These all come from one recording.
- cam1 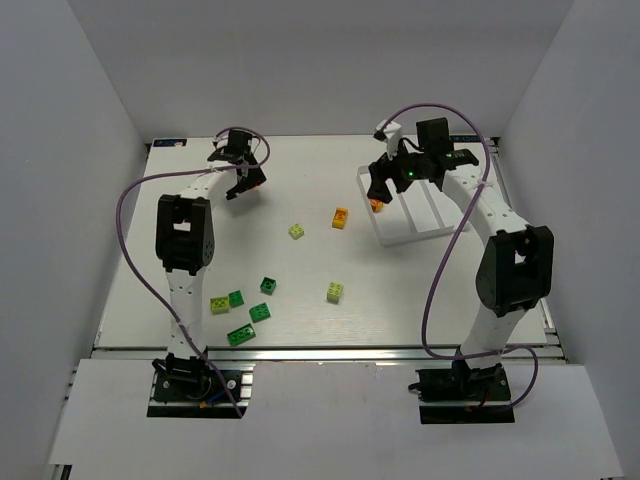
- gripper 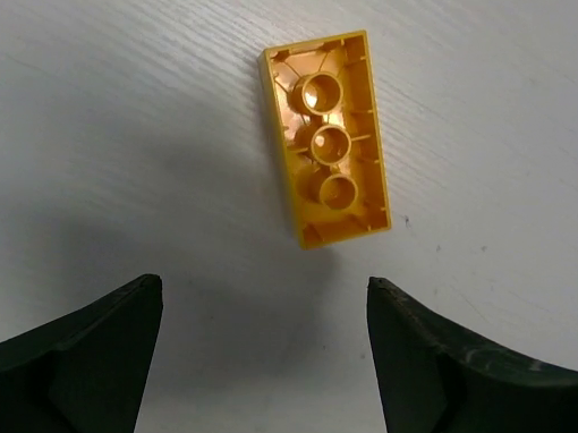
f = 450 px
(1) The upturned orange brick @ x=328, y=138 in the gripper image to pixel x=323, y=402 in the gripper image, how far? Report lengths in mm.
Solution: 114
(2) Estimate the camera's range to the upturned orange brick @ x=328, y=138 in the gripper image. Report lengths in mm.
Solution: 149
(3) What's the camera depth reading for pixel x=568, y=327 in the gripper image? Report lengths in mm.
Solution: 201
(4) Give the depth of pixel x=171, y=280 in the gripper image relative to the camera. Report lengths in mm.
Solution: 167
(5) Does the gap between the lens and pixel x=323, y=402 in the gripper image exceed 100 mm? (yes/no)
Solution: yes
